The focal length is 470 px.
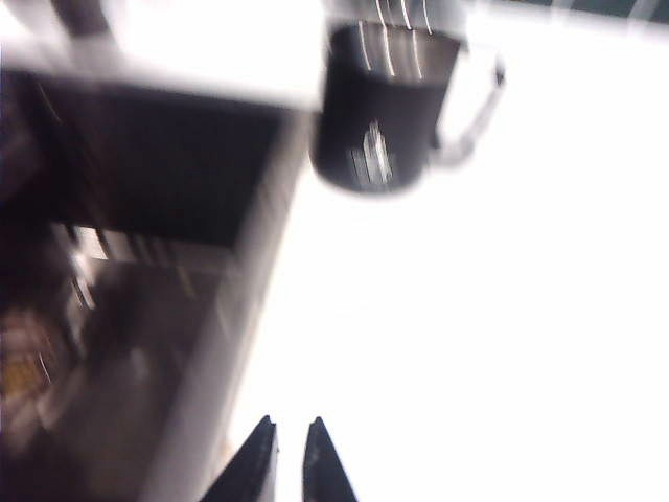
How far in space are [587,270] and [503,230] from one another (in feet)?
0.180

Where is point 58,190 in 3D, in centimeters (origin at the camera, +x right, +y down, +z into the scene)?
(-28.1, -5.8, 47.6)

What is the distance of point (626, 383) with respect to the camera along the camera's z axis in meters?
0.237

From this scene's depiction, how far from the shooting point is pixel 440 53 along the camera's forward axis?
0.271m

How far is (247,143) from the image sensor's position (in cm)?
43.5

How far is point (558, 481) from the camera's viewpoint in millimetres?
199

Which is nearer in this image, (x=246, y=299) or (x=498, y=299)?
(x=246, y=299)

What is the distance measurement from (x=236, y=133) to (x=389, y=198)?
180 mm

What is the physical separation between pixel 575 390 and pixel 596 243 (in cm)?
12.0

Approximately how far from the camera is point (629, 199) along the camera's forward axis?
1.150ft

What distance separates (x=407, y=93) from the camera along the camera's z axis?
0.875 feet

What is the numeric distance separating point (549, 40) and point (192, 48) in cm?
35.1

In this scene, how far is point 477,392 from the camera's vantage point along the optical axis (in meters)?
0.225

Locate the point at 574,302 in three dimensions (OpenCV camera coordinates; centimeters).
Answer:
(13.3, 3.0, 27.2)

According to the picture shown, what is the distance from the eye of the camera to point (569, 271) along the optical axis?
0.290 m

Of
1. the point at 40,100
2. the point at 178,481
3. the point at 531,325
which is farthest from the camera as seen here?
the point at 40,100

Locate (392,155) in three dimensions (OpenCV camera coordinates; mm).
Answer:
(33, -59, 299)

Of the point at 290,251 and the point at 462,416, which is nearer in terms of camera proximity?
the point at 462,416

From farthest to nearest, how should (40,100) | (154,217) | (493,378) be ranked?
1. (154,217)
2. (40,100)
3. (493,378)

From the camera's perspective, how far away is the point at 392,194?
1.064 ft

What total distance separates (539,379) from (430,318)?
0.060 metres

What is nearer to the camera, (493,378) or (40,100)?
(493,378)

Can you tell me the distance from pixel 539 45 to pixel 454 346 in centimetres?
38.2
